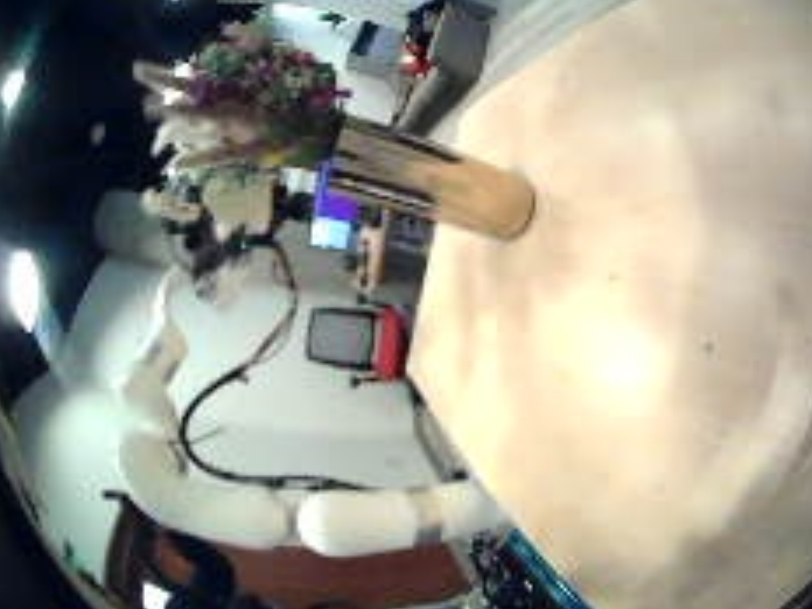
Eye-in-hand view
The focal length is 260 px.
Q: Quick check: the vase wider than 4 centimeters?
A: yes
